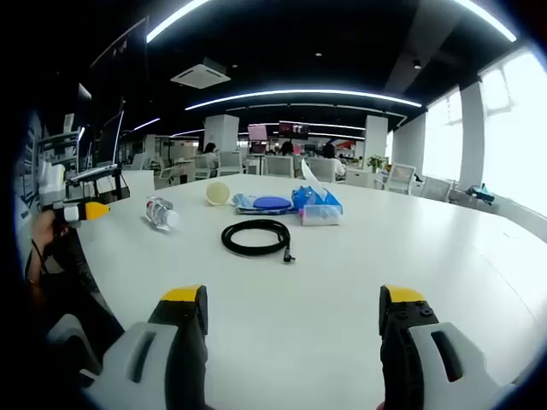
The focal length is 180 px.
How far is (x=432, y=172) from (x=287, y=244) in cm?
467.3

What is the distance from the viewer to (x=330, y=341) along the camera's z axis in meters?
0.13

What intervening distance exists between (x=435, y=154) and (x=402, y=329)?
480.5cm

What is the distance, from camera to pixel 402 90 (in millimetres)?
3089

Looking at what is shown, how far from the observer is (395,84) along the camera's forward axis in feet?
9.73

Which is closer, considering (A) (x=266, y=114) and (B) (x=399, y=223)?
(B) (x=399, y=223)

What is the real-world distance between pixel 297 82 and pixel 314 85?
442 millimetres

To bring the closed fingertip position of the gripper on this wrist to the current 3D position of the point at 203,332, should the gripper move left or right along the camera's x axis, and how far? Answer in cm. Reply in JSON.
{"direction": "left", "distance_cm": 5.6}

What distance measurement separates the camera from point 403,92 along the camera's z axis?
3164 mm

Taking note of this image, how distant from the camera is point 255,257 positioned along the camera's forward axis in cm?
27.3

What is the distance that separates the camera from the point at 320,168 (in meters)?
2.93

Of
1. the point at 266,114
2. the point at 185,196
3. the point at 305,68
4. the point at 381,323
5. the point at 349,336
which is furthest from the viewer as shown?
the point at 266,114

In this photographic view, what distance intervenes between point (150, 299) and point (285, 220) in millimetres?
342

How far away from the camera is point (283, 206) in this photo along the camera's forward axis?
1.676ft

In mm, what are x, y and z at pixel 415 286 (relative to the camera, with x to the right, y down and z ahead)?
(188, 115, 198)

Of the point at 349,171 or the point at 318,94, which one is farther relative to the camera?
the point at 318,94

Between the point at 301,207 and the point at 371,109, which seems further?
the point at 371,109

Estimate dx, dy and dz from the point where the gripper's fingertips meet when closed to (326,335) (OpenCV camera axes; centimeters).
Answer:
(2.7, 6.7, 1.3)

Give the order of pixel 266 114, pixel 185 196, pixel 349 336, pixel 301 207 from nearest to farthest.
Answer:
1. pixel 349 336
2. pixel 301 207
3. pixel 185 196
4. pixel 266 114

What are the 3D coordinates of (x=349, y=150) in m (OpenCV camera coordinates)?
(2.102, -1.973, 5.708)

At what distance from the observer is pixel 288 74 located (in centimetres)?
346.8

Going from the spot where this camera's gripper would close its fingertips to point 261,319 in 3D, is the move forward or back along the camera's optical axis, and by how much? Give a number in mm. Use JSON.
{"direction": "forward", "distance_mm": 31}

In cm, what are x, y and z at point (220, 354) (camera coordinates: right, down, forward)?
(-5.7, 12.5, 11.0)

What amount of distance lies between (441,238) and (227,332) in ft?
1.74

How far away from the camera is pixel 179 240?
29.6 centimetres

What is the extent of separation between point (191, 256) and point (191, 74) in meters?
4.18

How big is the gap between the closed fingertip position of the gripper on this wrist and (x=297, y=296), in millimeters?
84
